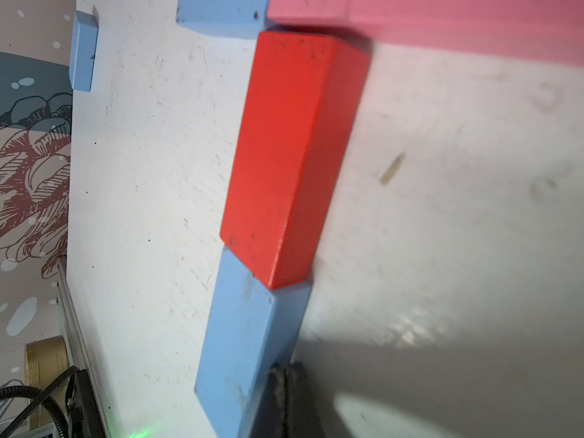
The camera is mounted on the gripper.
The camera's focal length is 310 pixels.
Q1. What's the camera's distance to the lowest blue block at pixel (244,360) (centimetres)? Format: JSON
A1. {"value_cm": 9.7}

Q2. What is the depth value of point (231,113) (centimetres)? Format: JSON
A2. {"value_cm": 12.0}

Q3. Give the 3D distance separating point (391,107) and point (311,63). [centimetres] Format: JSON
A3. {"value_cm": 2.1}

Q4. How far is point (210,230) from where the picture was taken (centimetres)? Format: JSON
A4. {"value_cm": 13.6}

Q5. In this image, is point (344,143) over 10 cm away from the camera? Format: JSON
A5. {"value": false}

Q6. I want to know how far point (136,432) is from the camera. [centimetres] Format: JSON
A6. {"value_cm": 22.7}

